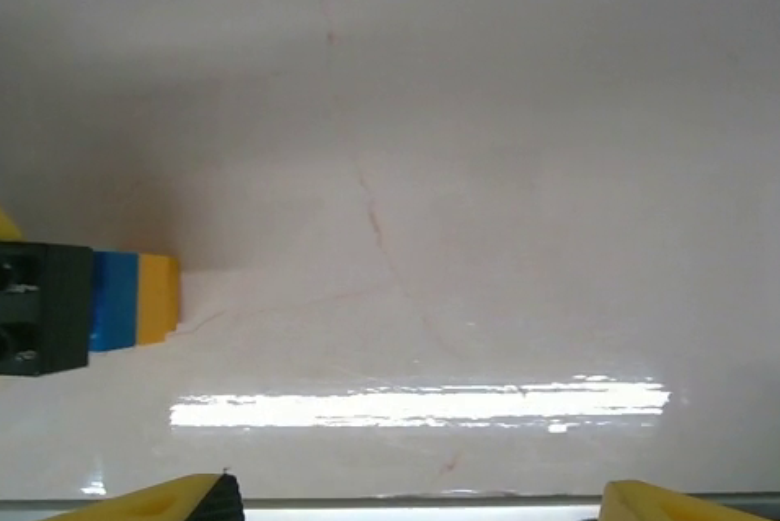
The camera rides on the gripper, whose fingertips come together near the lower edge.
the small orange plastic block located at [157, 273] side relative to gripper (left/right): left
the blue brick side relative to gripper (left/right): left
forward reach from the jaw tips to the small orange plastic block located at [157, 273]: 16 centimetres
